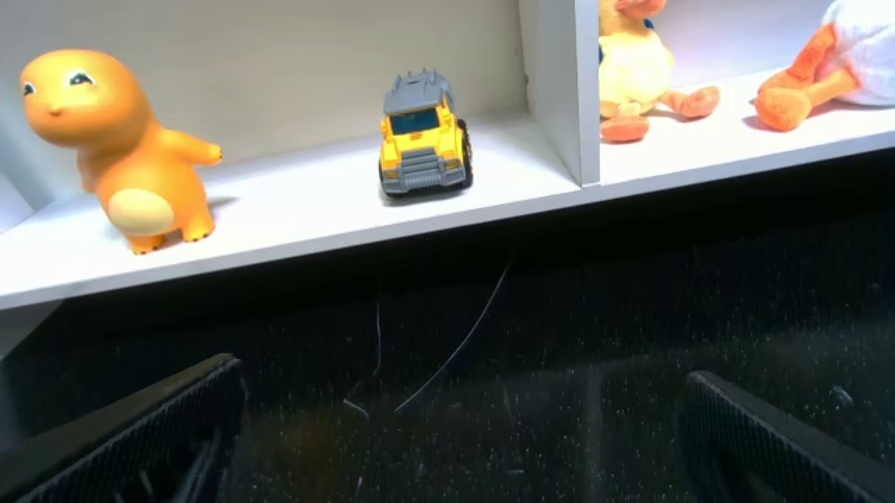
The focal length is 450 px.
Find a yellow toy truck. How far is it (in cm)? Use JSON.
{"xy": [424, 133], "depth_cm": 30.1}
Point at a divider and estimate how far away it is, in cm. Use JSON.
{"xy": [551, 84], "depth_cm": 32.1}
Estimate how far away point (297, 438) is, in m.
0.284
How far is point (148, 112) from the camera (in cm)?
30.3
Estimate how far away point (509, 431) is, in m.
0.258
